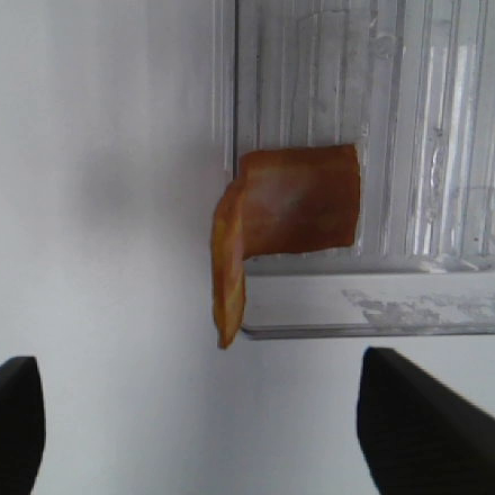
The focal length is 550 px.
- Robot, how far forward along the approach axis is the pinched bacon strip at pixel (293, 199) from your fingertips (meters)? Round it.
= 0.12
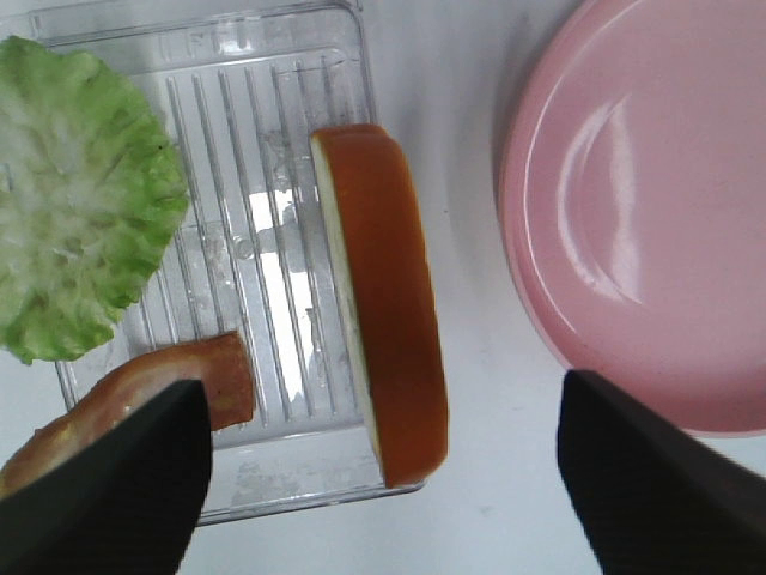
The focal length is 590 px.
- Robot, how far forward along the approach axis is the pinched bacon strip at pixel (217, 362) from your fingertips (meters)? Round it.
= 0.13
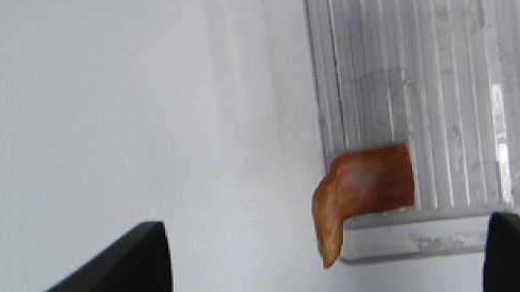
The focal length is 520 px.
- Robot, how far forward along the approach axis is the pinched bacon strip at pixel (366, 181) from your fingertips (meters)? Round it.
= 0.20
